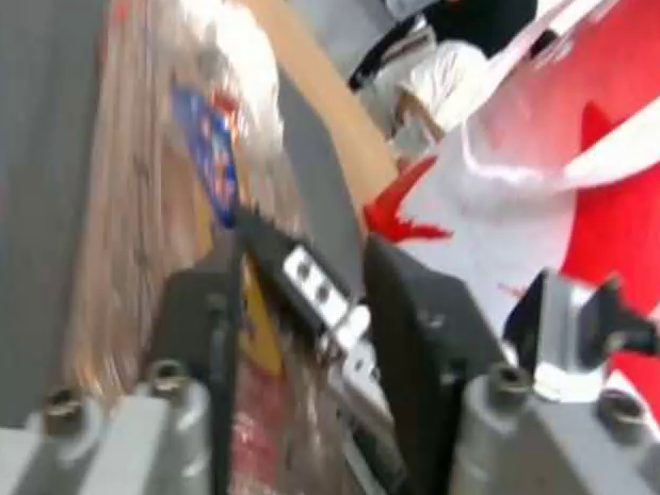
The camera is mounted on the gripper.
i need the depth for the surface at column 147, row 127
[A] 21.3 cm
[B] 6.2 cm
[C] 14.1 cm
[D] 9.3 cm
[A]
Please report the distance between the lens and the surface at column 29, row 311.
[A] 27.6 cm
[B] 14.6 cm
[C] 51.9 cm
[B]
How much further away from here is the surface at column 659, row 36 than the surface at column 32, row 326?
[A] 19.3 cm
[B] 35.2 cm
[A]
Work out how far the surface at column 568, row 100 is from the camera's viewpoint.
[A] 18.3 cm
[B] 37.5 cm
[B]
